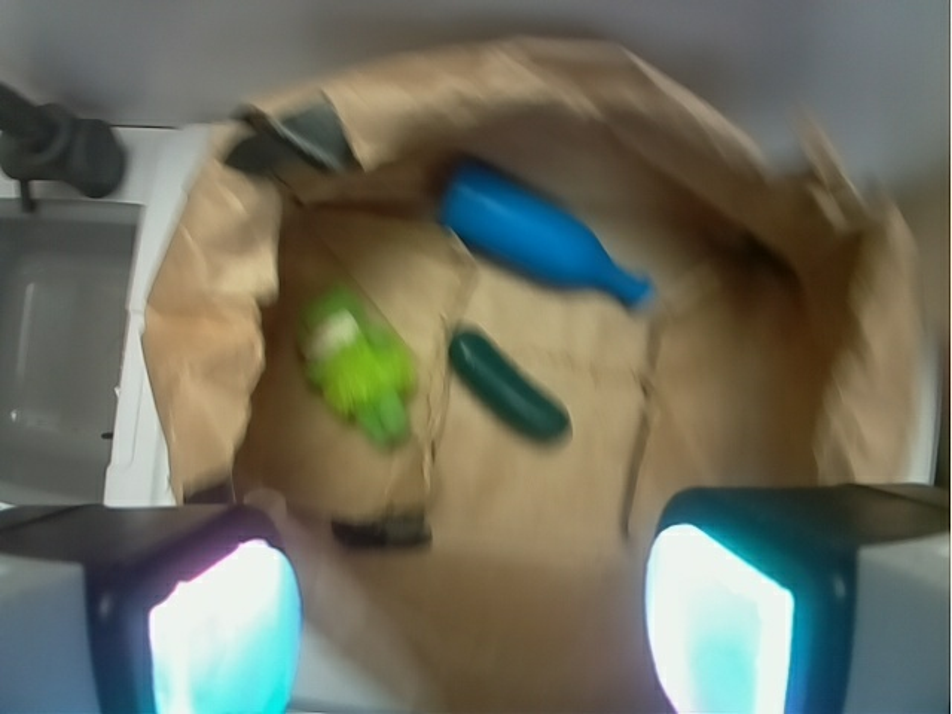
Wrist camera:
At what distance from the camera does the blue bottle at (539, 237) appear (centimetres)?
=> 23.5 cm
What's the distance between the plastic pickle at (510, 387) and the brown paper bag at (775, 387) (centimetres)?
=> 13.7 cm
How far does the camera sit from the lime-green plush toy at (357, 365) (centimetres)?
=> 22.2 cm
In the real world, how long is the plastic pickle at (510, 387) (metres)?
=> 0.072 m
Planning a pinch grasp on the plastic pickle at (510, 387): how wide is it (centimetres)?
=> 2.5 cm
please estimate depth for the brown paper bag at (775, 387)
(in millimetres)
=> 243 mm
